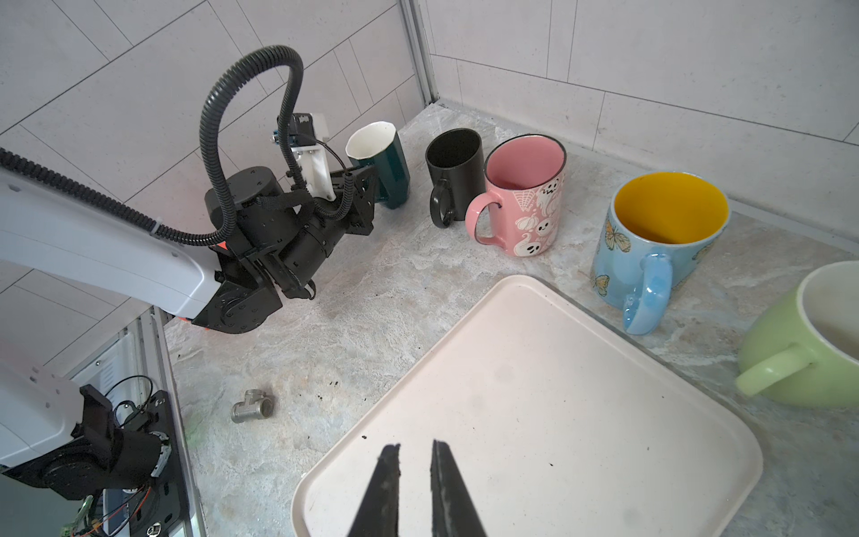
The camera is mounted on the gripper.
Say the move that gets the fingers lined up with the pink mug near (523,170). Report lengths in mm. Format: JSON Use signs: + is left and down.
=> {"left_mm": -143, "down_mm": -42}
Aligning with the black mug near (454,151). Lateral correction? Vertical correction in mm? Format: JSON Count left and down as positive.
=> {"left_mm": -68, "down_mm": -56}
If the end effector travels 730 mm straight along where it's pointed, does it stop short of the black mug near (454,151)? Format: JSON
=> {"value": false}
